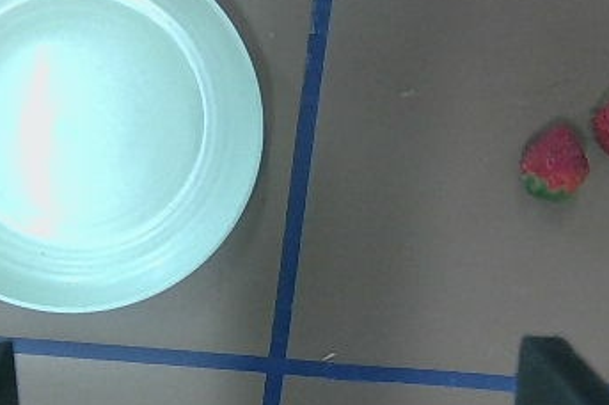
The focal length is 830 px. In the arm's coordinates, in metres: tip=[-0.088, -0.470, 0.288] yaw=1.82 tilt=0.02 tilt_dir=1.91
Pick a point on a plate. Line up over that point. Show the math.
Plate: at (68, 105)
Going straight down, the gripper lands at: (228, 123)
Offset right in the image ≈ -0.083 m
Offset up in the image ≈ 0.009 m
Image right, in the arm's axes = (cos(yaw), sin(yaw)) = (cos(1.82), sin(1.82)) = (-0.247, 0.969)
Image up, in the arm's axes = (-sin(yaw), cos(yaw)) = (-0.969, -0.247)
Move = offset right * image right + offset up * image up = -0.083 * (-0.247, 0.969) + 0.009 * (-0.969, -0.247) = (0.012, -0.083) m
Goal = tip + move = (-0.088, -0.470) + (0.012, -0.083) = (-0.076, -0.553) m
Distance to move = sqrt(0.012^2 + (-0.083)^2) = 0.084 m
Lined up already (within 0.02 m)? 0.084 >= 0.02, so no
